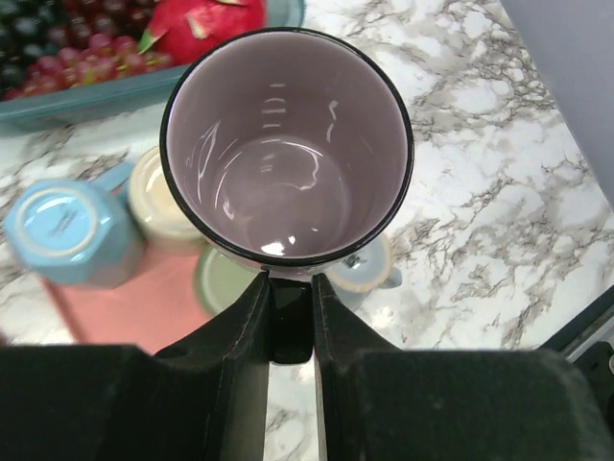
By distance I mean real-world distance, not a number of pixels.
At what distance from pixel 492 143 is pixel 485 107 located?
0.055 metres

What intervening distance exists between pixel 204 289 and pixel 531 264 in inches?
17.15

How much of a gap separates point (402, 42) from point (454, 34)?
94mm

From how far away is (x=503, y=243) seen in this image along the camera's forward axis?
0.494 m

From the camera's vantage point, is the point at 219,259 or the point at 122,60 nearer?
the point at 219,259

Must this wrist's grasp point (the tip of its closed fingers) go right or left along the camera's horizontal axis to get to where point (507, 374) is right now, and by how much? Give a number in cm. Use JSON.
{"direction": "right", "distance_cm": 2.4}

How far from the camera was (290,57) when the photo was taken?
145 millimetres

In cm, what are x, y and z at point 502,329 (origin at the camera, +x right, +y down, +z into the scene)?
(24.2, 11.9, 46.9)

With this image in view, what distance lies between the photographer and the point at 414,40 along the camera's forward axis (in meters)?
0.513

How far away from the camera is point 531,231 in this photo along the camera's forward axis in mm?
513

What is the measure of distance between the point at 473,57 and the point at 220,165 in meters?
0.517

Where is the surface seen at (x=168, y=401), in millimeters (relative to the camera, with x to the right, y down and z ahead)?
(-12, 14, 31)

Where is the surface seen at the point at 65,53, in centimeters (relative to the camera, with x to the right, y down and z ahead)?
(-21.4, -15.9, 32.6)

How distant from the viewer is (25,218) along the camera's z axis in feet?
0.785

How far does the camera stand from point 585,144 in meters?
0.605

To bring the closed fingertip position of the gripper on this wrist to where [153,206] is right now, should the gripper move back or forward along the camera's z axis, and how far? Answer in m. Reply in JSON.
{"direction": "forward", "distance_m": 0.139}

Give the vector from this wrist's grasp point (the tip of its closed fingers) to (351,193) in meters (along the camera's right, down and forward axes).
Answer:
(0.026, -0.038, 0.030)

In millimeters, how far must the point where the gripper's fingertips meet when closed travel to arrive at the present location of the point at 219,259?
157

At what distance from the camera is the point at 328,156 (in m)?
0.181

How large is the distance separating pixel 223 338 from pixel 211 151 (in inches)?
3.90

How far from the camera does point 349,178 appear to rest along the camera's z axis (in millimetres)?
178

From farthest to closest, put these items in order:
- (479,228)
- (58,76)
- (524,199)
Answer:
1. (524,199)
2. (479,228)
3. (58,76)

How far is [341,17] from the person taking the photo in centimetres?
48.3

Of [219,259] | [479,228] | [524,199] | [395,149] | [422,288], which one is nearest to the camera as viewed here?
[395,149]

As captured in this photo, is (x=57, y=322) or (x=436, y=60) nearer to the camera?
(x=57, y=322)

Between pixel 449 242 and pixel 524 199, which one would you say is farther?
pixel 524 199

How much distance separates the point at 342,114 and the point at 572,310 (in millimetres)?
515
